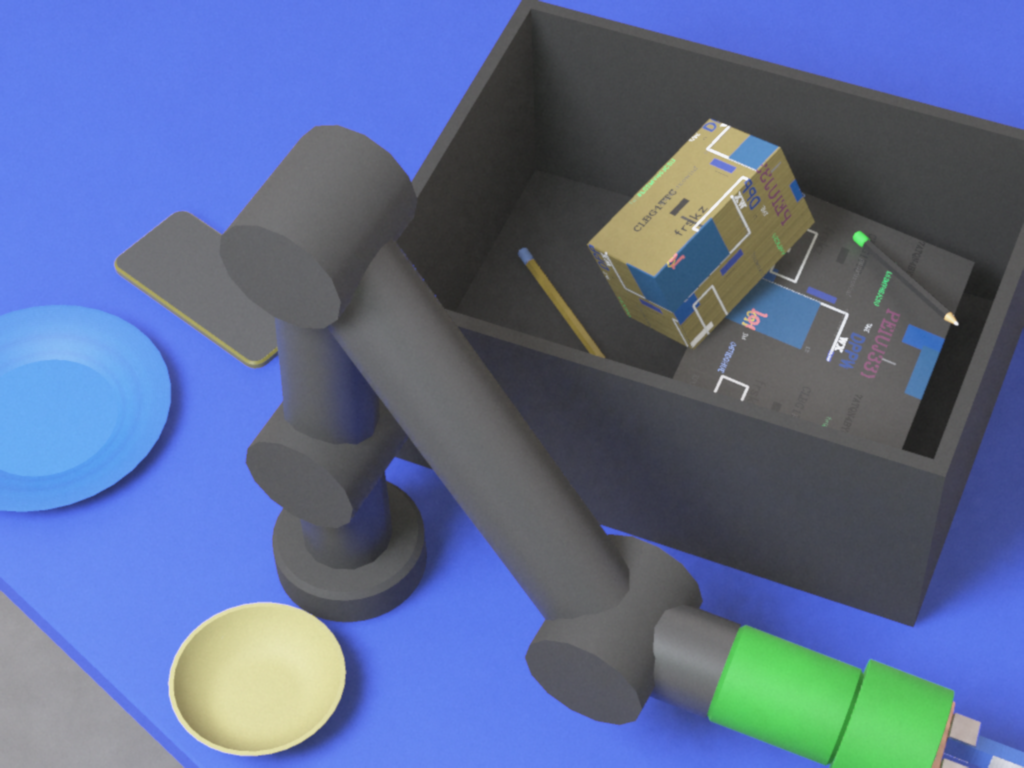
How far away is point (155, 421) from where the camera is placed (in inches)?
62.75

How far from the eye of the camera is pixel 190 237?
5.617 feet

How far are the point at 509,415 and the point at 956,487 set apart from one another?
34.8 cm

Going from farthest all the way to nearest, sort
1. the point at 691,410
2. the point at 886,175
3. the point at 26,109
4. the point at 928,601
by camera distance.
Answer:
the point at 26,109
the point at 886,175
the point at 928,601
the point at 691,410

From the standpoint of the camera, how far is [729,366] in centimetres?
151.9

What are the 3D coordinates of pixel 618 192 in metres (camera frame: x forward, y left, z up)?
(1.734, -0.082, 0.147)

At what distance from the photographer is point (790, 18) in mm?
1854

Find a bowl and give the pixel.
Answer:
[256,679]

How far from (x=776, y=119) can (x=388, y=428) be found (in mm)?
396

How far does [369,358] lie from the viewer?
126.6 centimetres

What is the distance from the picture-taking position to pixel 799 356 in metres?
1.531

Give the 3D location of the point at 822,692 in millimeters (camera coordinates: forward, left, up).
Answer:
(1317, -181, -180)

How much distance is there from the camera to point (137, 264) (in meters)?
1.697

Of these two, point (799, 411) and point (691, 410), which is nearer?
point (691, 410)

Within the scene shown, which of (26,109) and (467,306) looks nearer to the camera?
(467,306)

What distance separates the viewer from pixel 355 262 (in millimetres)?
1231

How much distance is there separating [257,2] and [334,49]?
0.089 meters

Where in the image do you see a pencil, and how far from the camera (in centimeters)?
(904, 277), 155.8 centimeters

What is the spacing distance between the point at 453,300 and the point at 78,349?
0.276 m
